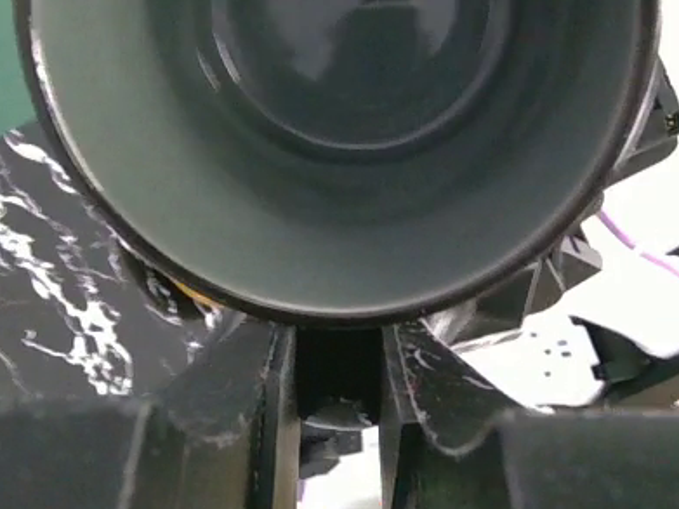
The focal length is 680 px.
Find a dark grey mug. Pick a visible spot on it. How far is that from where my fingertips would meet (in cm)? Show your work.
Where the fingertips would meet: pixel (344, 294), depth ≈ 14.9 cm
Dark grey mug: pixel (341, 21), depth ≈ 14.0 cm
Ahead = object depth − fingertip depth = 14.0 − 14.9 = -0.9 cm
Right of the fingertips ≈ -0.1 cm
Down from the fingertips ≈ -5.8 cm
Total distance = √(ahead² + right² + down²) = √((-0.9)² + (-0.1)² + (-5.8)²) = 5.9 cm
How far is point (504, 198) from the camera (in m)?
0.120
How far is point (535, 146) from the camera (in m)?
0.120
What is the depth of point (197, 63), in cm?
13.7
